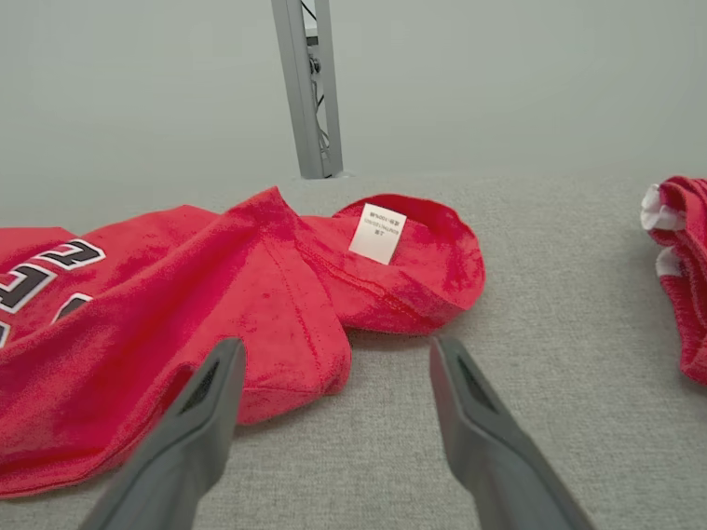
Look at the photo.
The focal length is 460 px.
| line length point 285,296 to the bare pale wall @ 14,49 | 682 mm |
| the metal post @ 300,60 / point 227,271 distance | 499 mm |
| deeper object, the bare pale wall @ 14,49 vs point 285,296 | the bare pale wall @ 14,49 |
